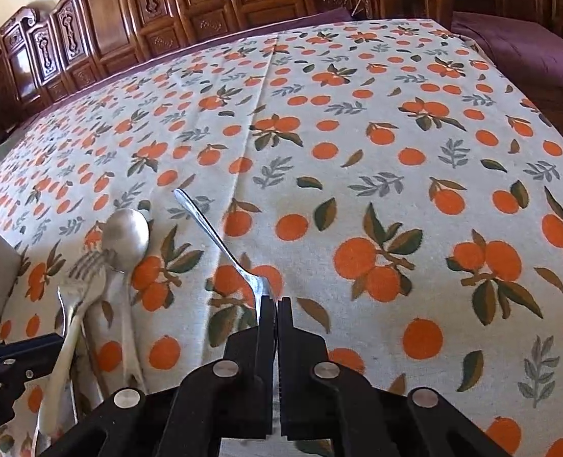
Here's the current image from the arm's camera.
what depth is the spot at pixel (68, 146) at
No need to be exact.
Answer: Around 41 centimeters.
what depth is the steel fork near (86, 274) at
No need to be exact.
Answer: Around 20 centimeters.
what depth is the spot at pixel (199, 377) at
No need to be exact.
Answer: Around 7 centimeters.
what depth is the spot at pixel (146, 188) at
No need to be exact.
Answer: Around 27 centimeters.
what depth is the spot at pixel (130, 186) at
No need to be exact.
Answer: Around 28 centimeters.
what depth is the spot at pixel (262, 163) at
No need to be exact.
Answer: Around 25 centimeters.
